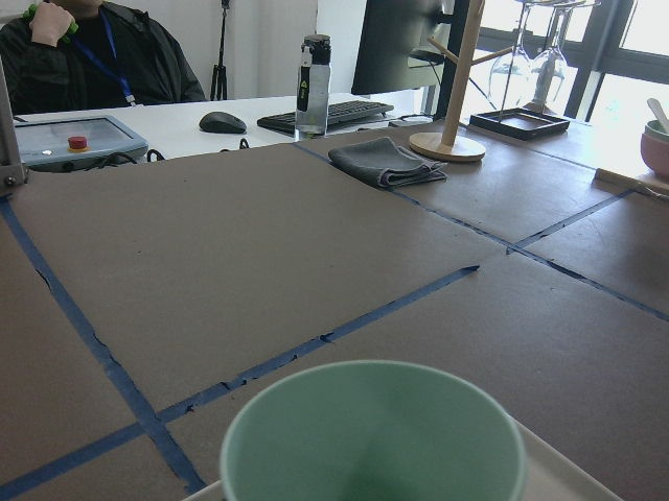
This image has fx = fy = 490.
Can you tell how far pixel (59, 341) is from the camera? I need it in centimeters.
I'd say 31.7 centimetres.

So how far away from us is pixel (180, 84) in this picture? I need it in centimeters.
Its depth is about 147.4 centimetres.

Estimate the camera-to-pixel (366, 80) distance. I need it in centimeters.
Pixel (366, 80) sits about 98.5 centimetres away.

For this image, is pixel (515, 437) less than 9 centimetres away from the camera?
no

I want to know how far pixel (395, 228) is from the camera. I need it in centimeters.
53.3 centimetres or so.

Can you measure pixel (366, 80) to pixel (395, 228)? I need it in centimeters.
Somewhere around 55.4 centimetres.

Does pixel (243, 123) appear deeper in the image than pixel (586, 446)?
yes

